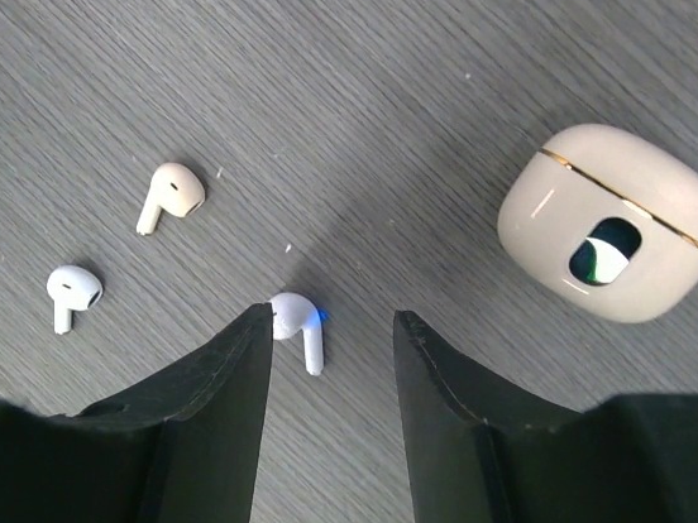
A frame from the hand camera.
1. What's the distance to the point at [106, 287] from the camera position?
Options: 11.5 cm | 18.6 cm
18.6 cm
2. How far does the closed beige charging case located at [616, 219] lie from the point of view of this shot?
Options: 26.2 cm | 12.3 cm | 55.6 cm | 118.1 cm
12.3 cm
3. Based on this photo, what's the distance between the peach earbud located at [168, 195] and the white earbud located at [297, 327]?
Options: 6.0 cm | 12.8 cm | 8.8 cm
6.0 cm
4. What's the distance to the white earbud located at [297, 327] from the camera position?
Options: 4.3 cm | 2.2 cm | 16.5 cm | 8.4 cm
16.5 cm
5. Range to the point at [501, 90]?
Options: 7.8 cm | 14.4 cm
14.4 cm
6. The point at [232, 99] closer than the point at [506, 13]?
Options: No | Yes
No
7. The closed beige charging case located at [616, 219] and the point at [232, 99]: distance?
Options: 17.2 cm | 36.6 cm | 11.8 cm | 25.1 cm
11.8 cm
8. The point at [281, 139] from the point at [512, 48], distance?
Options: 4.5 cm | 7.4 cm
7.4 cm
